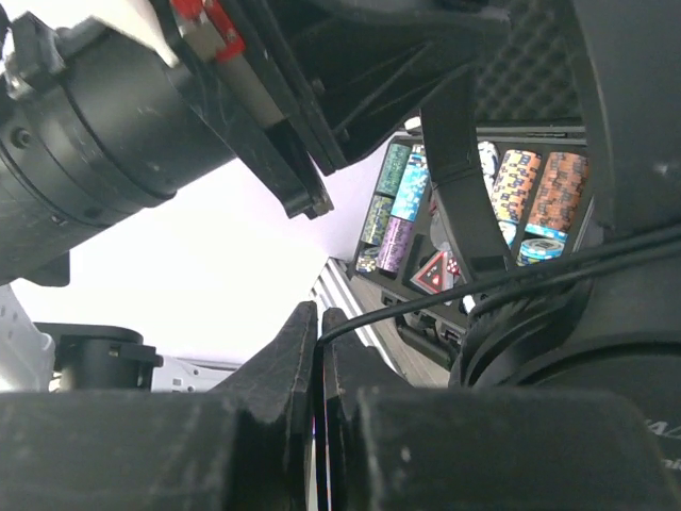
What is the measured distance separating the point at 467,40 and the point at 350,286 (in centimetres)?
62.4

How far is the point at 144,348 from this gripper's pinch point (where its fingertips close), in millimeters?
321

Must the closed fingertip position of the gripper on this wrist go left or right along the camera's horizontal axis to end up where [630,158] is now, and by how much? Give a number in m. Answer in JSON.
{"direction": "right", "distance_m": 0.074}

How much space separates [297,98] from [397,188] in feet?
1.64

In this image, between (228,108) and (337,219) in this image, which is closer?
(228,108)

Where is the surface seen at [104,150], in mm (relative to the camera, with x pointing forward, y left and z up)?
(126, 65, 29)

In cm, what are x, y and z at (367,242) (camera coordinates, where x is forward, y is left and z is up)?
(64.2, -3.7, 1.8)

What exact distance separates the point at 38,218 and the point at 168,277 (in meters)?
0.64

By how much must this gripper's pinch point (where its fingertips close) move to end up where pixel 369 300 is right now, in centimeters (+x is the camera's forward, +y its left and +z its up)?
(57.5, -5.3, -5.1)

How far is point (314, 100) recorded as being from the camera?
0.446ft

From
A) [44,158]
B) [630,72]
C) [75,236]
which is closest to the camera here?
[630,72]

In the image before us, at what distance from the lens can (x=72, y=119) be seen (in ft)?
0.40

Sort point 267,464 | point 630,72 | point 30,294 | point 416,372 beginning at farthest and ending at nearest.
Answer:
point 30,294 > point 416,372 > point 630,72 > point 267,464

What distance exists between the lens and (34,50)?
0.12 meters

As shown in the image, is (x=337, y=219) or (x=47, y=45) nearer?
(x=47, y=45)

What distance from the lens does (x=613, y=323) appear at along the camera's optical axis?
4.30 inches

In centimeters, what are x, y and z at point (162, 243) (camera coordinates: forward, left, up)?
(70.9, 27.8, 1.9)

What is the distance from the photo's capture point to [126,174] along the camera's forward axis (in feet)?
0.43

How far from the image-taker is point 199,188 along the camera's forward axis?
2.244 feet

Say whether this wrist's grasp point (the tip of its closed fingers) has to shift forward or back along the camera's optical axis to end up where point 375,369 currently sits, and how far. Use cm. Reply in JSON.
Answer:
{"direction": "back", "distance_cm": 5.9}

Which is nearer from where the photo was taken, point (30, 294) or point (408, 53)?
point (408, 53)

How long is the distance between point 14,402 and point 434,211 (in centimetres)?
53.1

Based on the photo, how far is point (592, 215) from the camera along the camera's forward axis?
15.62 inches

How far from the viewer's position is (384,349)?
66.9 cm

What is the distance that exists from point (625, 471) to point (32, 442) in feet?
0.13

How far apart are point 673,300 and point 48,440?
12.2cm

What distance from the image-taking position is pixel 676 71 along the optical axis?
0.10m
